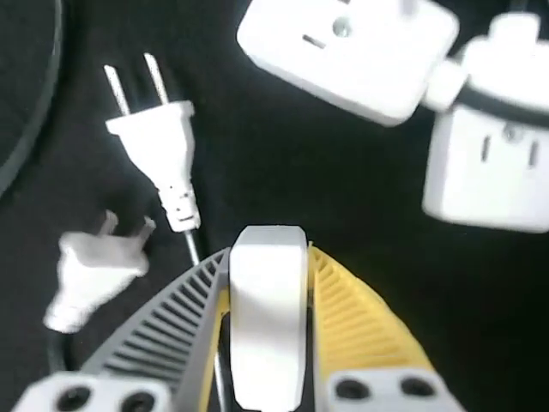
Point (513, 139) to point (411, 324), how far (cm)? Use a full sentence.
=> Between point (513, 139) and point (411, 324), the distance is 6.8 cm.
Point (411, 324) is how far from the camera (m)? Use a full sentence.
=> Along the camera's viewing axis, point (411, 324) is 0.135 m out.
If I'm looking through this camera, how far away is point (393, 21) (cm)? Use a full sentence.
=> From the viewpoint of this photo, point (393, 21) is 9.8 cm away.
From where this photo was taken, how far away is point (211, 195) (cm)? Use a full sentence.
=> The camera is separated from point (211, 195) by 13.3 cm.
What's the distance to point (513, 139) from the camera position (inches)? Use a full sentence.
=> From the viewpoint of this photo, point (513, 139) is 4.0 in away.
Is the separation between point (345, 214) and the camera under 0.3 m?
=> Yes
